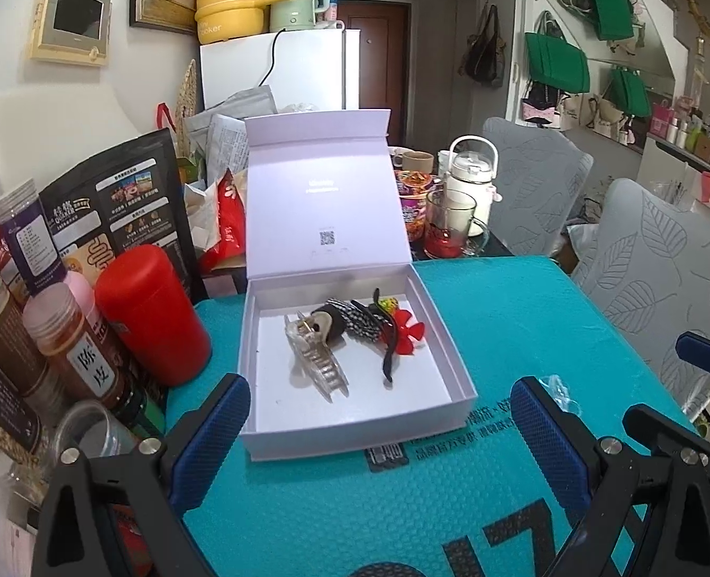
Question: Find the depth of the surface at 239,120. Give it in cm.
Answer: about 51.2 cm

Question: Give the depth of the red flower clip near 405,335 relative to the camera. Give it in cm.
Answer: about 38.0 cm

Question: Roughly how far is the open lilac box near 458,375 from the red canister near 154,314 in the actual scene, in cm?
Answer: about 32.1 cm

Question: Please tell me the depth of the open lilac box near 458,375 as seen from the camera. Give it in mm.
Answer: about 310 mm

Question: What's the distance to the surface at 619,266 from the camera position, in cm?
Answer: about 46.4 cm

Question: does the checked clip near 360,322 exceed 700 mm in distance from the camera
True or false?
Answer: false

